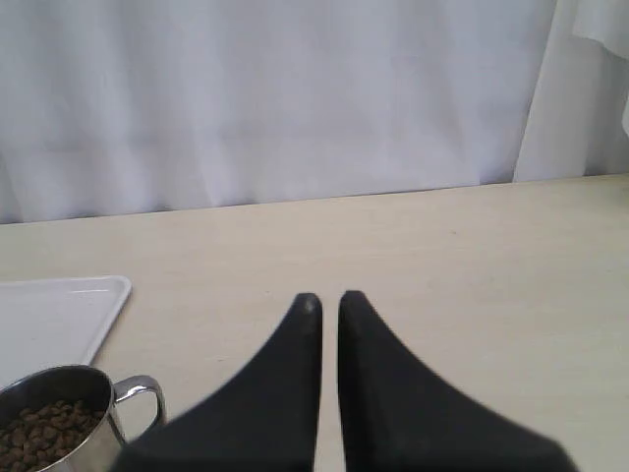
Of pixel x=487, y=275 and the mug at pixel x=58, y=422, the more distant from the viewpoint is pixel x=487, y=275.
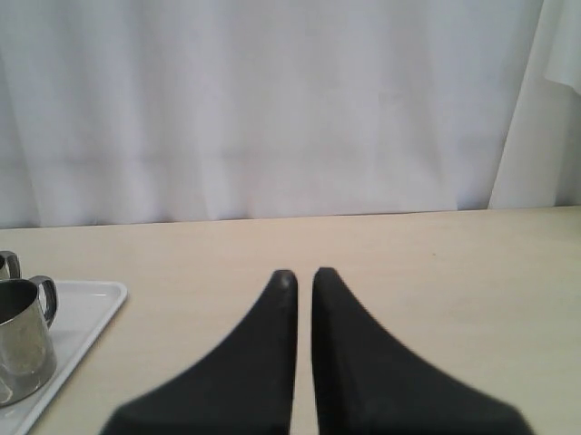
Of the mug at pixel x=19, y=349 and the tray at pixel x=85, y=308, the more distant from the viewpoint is the tray.
